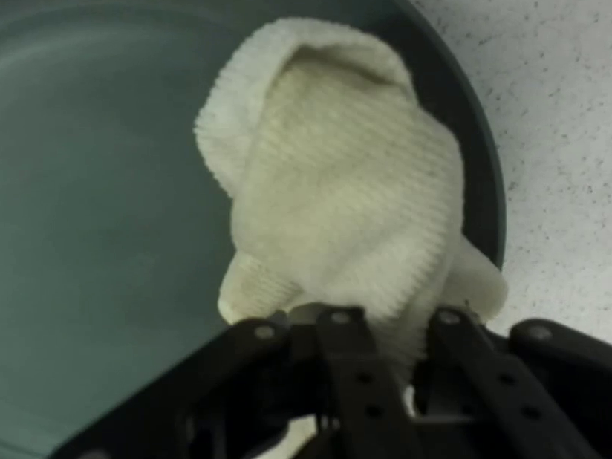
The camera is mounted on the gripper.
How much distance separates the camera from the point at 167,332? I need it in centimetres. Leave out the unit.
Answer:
22.5
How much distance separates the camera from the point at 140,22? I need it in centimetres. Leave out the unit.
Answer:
16.1
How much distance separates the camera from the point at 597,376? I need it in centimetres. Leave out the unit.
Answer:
11.1
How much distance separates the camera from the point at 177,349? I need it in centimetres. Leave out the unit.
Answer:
23.1
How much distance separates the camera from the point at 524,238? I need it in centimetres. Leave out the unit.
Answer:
23.6
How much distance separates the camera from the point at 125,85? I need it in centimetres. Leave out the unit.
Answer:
16.9
